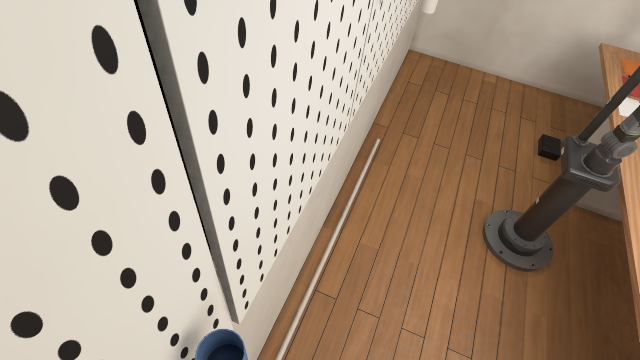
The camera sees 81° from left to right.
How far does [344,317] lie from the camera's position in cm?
223.1

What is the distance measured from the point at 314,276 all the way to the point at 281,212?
1255mm

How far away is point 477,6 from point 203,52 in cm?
380.8

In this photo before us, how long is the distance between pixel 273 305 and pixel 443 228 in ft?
4.590

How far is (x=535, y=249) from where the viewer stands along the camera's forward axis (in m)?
2.493

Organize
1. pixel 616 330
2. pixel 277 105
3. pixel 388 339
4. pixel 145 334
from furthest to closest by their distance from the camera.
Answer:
pixel 616 330, pixel 388 339, pixel 277 105, pixel 145 334

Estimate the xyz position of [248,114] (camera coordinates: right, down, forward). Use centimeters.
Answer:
(-13.4, -12.3, 70.0)

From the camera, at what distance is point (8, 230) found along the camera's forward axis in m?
0.324

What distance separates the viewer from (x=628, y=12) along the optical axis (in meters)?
3.158

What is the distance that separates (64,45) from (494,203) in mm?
3021

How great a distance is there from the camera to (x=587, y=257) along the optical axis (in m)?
2.646

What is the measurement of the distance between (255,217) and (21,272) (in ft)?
2.049

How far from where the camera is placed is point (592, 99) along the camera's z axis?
3.770 m

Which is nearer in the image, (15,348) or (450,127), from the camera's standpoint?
(15,348)

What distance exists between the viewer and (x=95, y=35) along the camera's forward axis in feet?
1.100

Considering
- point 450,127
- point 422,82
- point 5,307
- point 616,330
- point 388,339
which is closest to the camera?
point 5,307

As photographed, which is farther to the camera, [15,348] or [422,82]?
[422,82]

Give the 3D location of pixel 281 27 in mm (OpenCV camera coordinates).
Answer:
(-72, -286, 699)

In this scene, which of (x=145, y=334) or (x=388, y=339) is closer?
(x=145, y=334)

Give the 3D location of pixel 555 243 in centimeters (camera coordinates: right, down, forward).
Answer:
(170.6, 46.0, 269.7)

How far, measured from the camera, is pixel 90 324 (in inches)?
18.84

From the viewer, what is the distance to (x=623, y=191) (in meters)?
2.066

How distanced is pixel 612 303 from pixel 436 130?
69.90 inches
